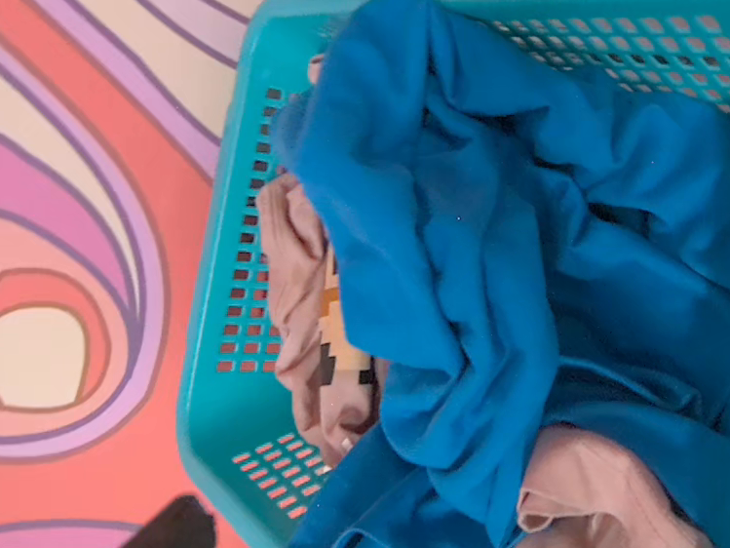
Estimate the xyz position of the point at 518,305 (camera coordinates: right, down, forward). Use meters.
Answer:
(0.055, 0.010, 0.227)

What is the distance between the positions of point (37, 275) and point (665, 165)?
1.133 ft

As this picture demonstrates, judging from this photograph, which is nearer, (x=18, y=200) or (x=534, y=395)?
(x=534, y=395)

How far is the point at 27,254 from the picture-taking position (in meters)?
0.413

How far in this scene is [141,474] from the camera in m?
0.486

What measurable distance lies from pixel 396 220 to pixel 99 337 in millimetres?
274

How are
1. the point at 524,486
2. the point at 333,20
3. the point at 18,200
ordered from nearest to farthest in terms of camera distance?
the point at 524,486, the point at 333,20, the point at 18,200

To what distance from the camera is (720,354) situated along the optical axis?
234mm

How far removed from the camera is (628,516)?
0.729 feet

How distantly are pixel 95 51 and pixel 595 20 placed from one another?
0.290 m

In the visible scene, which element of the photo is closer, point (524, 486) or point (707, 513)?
point (707, 513)

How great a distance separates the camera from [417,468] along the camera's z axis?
0.304 meters

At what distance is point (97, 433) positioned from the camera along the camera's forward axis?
18.26 inches

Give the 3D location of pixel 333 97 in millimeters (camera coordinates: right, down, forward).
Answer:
(-10, -63, 250)

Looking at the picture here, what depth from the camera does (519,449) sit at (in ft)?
0.801

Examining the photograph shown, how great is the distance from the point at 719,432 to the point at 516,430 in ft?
0.240

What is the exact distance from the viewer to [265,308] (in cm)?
44.2

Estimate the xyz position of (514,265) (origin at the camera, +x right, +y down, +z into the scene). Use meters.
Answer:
(0.053, -0.003, 0.227)

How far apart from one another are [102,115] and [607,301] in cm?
30.2

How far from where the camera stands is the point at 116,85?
1.330 ft

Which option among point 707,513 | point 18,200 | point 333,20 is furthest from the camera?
point 18,200

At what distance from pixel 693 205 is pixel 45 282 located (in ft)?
1.157

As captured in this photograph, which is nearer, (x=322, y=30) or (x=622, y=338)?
(x=622, y=338)
